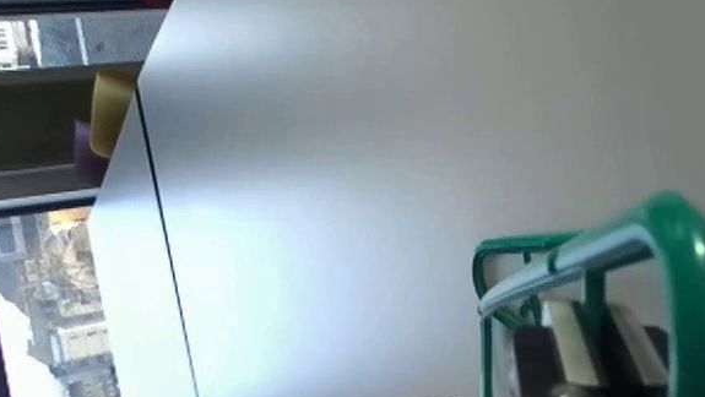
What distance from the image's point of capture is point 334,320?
2.513 feet

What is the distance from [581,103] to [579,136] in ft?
0.053

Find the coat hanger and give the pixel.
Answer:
[704, 354]

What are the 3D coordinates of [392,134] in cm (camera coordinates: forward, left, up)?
(59.8, -3.0, 4.5)

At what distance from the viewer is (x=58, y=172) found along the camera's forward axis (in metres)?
3.175

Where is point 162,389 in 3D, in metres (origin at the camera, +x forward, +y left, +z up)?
(1.881, 0.418, -0.425)

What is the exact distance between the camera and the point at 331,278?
2.481 feet

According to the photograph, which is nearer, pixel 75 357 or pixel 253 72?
pixel 253 72

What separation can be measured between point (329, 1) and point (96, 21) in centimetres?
306.5

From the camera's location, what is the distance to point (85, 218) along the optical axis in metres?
3.382

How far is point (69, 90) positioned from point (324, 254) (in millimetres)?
2612

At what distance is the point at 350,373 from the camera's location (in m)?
0.751

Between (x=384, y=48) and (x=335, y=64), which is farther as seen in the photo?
(x=335, y=64)

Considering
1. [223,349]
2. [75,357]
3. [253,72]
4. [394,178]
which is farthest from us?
[75,357]

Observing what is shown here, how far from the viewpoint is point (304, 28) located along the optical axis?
729 millimetres

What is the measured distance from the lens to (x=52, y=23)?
3.460 meters

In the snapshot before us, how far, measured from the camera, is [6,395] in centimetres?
321.9

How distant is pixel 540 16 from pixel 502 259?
0.139 meters
